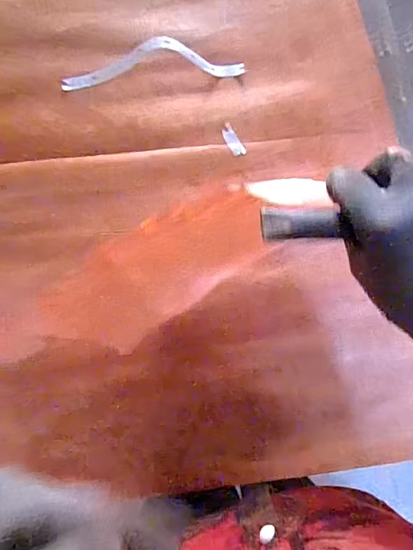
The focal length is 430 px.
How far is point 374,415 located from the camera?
1.426 ft

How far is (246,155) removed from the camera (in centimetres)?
45.9

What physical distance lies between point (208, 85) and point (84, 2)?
0.555 feet

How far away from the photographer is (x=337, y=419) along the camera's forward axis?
434 mm

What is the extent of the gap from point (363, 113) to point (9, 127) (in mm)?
382

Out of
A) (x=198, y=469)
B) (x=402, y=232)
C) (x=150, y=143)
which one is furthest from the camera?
(x=150, y=143)

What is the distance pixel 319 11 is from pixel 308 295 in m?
0.325

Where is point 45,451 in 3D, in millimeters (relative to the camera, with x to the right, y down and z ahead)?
(-162, 178, 432)

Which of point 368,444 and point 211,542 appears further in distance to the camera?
point 368,444

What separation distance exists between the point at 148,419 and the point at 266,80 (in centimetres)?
38.2

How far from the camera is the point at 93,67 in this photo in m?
0.478

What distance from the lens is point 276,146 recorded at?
461 millimetres

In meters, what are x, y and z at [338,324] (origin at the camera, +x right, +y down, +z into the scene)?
(0.136, 0.051, 0.440)

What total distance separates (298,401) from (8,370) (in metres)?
0.297

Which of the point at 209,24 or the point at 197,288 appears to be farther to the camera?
the point at 209,24

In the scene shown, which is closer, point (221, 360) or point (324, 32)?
point (221, 360)

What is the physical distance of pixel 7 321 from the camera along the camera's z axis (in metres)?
0.434

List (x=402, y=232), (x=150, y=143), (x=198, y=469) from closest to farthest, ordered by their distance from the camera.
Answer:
(x=402, y=232) < (x=198, y=469) < (x=150, y=143)

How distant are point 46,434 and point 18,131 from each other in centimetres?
32.1

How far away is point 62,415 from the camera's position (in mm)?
436

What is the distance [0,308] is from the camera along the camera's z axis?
433 mm

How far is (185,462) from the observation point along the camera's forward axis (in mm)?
418

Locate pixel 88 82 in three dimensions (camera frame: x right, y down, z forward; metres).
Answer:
(-0.130, -0.214, 0.475)
